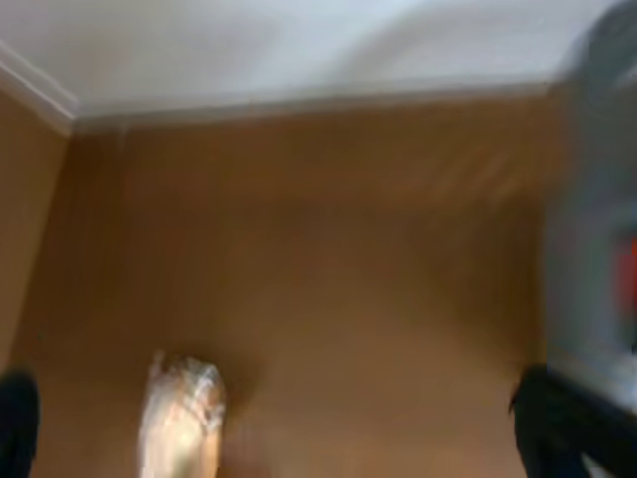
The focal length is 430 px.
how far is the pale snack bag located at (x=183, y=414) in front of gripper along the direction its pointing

about 27.8 centimeters

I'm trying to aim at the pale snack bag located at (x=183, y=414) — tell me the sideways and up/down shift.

12.3 centimeters left; 31.8 centimeters down

